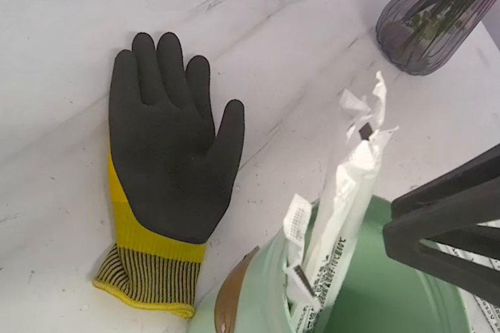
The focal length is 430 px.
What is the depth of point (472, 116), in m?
0.579
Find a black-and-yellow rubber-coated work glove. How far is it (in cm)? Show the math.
Location: (173, 165)
Edges: (160, 310), (182, 50)
Span in pixels = √((182 - 160)² + (310 - 50)²) = 261 px
Real span ≈ 22.3 cm
Depth = focal length × real span / span in pixels = 430 × 22.3 / 261 = 36.7 cm
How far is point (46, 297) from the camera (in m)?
0.293
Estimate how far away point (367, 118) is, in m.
0.188
